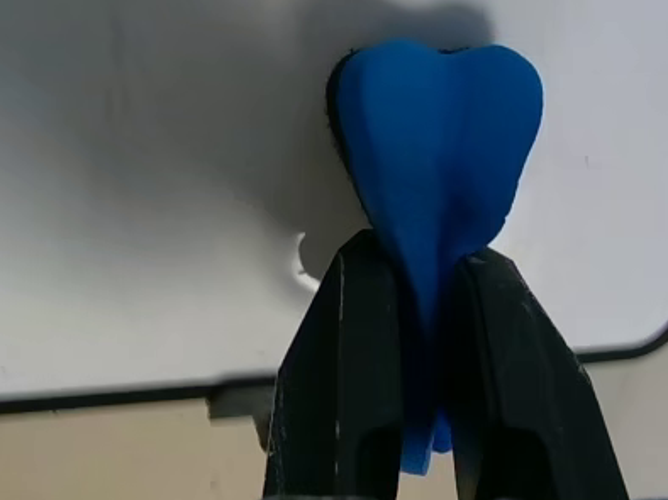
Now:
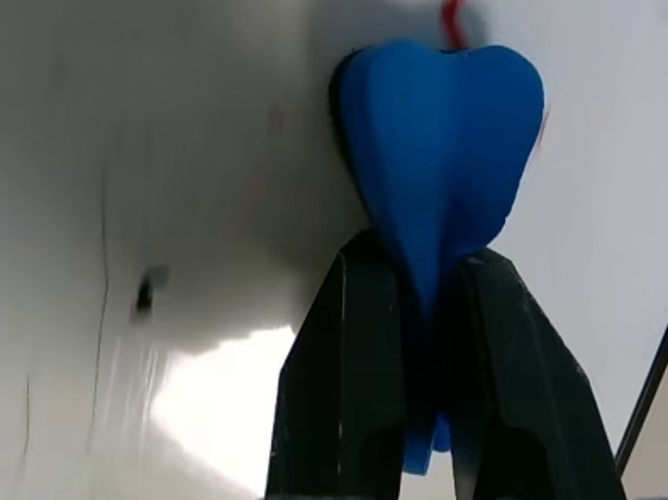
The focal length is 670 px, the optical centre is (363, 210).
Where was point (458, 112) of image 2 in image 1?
moved
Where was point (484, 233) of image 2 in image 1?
on the gripper
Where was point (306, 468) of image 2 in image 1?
on the gripper
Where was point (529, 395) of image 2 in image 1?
on the gripper
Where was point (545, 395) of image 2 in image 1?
on the gripper
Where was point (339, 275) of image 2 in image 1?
on the gripper
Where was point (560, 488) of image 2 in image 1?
on the gripper
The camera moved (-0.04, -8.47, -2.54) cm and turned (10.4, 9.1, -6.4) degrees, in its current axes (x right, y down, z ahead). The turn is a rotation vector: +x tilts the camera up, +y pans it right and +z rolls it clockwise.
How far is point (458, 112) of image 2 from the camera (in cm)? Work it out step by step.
Same point in image 1: it moved, so can't triangulate
Estimated depth: about 11.0 cm
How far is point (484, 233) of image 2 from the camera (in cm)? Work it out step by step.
Same point in image 1: it moves with the camera, so can't triangulate
Estimated depth: about 11.3 cm
